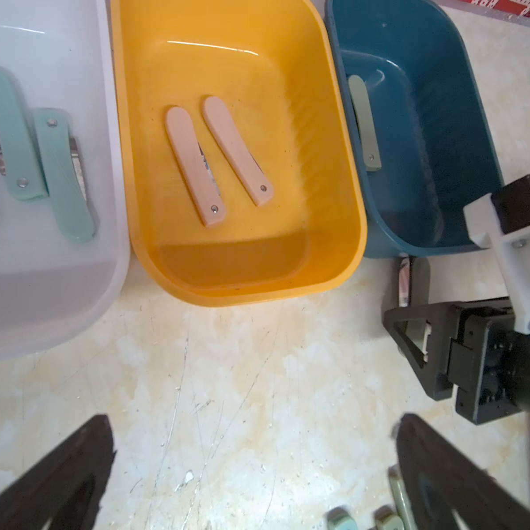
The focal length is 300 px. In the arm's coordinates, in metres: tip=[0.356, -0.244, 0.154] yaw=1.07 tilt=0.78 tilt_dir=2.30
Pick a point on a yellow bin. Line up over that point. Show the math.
Yellow bin: pixel (246, 52)
Where the gripper would land: (193, 381)
Offset right in the picture: about 0.036 m
Offset up in the picture: about 0.283 m
Picture right, in the arm's axes = (cos(yaw), sin(yaw)) = (cos(1.07), sin(1.07)) = (0.480, 0.877)
Picture up, in the arm's axes = (-sin(yaw), cos(yaw)) = (-0.877, 0.480)
Move = offset right * picture right + offset up * picture up = 0.036 * (0.480, 0.877) + 0.283 * (-0.877, 0.480) = (-0.231, 0.167) m
Goal = tip + move = (0.356, -0.244) + (-0.231, 0.167) = (0.125, -0.077) m
Length of the move = sqrt((-0.231)^2 + 0.167^2) = 0.285 m
Lined up before the move (within 0.02 m)? 0.285 >= 0.02, so no
